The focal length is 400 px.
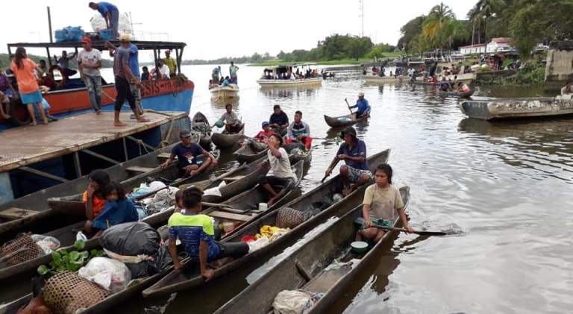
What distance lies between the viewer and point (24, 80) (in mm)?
9250

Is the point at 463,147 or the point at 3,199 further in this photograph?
the point at 463,147

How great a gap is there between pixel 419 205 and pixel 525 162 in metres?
4.59

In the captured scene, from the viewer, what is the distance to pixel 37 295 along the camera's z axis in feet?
14.0

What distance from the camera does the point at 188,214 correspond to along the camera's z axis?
4613 mm

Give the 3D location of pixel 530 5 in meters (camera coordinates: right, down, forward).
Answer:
(17.99, -11.19, 29.55)

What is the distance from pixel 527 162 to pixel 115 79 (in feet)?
35.5

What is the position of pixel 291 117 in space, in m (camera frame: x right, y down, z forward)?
(0.26, -2.13, 21.52)

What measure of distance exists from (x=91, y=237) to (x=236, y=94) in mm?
26852

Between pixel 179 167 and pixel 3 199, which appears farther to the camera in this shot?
pixel 179 167

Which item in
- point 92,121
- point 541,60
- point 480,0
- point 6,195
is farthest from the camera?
point 480,0

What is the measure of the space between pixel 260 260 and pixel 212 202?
2.18 meters

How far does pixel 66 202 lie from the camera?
6336mm

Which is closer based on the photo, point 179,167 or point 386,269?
point 386,269

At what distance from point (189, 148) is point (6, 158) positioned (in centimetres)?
348

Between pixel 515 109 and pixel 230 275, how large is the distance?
15.2 meters

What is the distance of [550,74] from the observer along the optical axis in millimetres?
27781

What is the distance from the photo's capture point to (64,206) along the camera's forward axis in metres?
6.38

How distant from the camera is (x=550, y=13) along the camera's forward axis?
90.9 feet

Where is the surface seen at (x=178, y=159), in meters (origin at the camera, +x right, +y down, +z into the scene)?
(-2.49, 0.05, 9.25)

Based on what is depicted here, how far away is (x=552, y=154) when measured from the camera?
11.6 meters

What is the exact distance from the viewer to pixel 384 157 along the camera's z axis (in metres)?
10.0

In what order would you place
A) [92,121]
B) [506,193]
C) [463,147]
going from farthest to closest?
[463,147]
[92,121]
[506,193]
